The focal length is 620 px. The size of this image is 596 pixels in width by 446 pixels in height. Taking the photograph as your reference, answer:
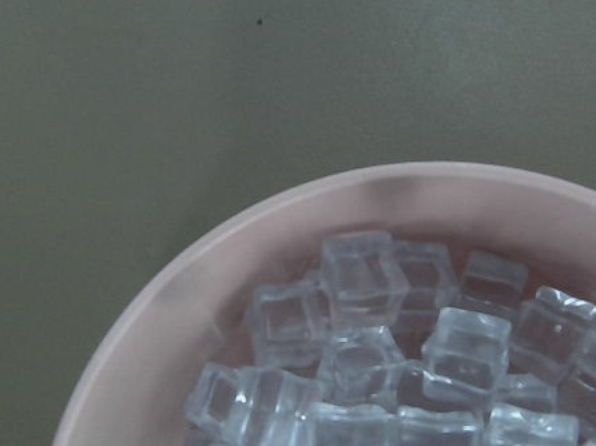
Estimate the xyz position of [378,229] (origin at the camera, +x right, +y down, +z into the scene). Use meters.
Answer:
(0.025, 0.002, 0.188)

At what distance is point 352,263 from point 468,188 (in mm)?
47

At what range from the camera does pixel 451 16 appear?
0.260m

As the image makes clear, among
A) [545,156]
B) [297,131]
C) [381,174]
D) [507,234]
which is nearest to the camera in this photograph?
[381,174]

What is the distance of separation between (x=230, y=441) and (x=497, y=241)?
0.336 feet

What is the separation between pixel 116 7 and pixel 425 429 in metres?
0.228

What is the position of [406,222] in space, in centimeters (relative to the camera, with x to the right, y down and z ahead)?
(3.3, 0.0, 18.5)

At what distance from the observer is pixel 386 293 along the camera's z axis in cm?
19.1

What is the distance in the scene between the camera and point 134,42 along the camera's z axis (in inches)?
11.26

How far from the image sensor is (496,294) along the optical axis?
19.1 cm

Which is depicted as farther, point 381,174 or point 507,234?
point 507,234

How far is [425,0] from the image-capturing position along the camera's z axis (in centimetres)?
26.3

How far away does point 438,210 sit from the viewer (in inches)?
6.92

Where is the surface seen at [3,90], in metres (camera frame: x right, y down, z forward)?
(-0.134, -0.061, 0.295)

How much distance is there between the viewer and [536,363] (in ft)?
0.602

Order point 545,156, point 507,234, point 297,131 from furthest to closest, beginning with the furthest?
point 297,131
point 545,156
point 507,234

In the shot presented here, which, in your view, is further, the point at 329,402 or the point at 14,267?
the point at 14,267

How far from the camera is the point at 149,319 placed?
169 millimetres

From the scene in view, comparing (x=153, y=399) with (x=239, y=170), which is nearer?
(x=153, y=399)

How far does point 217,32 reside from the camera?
279 millimetres

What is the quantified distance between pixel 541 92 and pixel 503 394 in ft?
0.429

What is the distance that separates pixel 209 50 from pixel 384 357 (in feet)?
0.531
